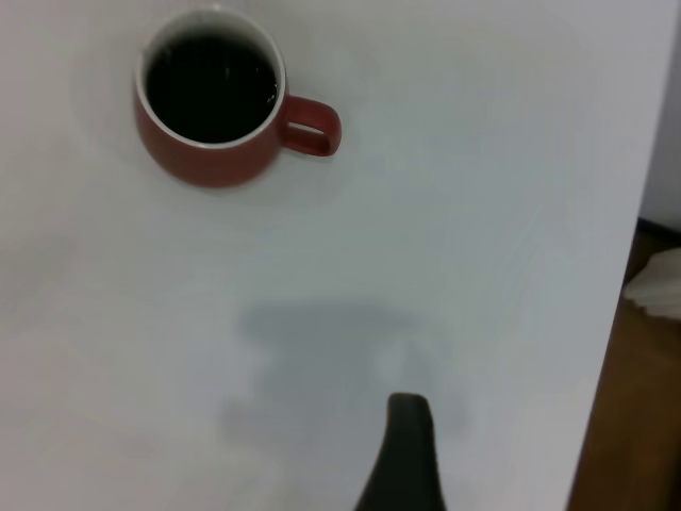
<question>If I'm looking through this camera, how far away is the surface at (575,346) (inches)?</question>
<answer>Approximately 18.8 in.</answer>
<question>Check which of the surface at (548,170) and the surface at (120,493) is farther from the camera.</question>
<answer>The surface at (548,170).</answer>
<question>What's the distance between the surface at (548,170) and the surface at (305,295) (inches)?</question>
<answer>Approximately 8.2 in.</answer>
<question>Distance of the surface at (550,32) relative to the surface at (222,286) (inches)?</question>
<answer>Approximately 12.6 in.</answer>
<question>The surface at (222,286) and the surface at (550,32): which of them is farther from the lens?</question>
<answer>The surface at (550,32).</answer>
